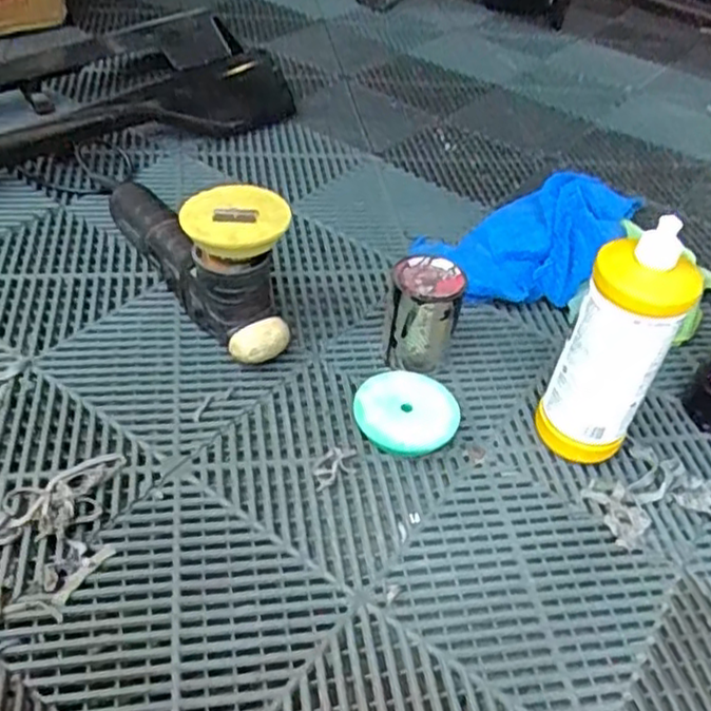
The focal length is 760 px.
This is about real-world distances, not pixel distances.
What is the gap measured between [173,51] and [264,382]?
2.188ft

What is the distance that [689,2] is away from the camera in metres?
1.757

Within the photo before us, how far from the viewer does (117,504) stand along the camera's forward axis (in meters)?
0.626

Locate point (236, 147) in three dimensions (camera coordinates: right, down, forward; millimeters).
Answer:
(-168, -294, 1068)

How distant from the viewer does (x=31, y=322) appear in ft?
2.575

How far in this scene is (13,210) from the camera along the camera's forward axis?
0.916m

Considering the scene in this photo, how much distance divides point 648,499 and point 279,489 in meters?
0.334

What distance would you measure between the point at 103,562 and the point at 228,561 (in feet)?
0.311

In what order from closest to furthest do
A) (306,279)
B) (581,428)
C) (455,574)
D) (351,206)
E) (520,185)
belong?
(455,574) < (581,428) < (306,279) < (351,206) < (520,185)

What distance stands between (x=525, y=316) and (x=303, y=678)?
0.479 metres

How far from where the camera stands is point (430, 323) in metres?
0.739

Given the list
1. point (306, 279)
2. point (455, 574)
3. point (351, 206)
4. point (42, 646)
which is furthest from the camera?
point (351, 206)

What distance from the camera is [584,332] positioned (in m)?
0.641

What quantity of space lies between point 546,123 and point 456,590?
93.0 centimetres

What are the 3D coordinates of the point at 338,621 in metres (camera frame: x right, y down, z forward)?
(-0.013, 0.202, 0.573)

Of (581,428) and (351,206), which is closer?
(581,428)

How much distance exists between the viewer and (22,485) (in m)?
0.623

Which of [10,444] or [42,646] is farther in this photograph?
[10,444]

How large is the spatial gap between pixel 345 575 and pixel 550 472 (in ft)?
0.747

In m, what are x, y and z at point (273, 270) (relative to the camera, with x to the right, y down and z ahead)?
(-0.095, -0.099, 0.883)

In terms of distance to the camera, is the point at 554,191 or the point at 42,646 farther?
the point at 554,191

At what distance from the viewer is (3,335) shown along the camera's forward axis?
763 millimetres

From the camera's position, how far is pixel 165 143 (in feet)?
3.475
